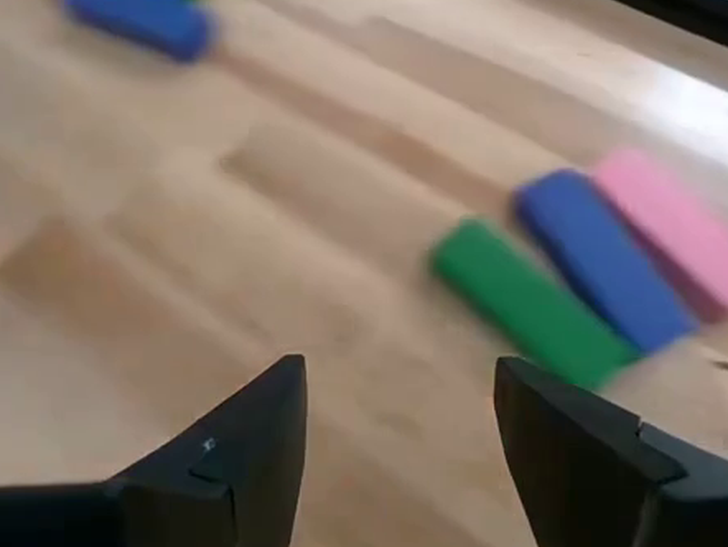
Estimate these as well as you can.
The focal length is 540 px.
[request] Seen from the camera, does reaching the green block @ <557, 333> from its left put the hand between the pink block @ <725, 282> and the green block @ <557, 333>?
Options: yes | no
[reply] no
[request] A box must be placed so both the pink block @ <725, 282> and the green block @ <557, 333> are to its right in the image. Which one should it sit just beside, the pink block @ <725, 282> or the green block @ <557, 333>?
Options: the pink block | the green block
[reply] the green block
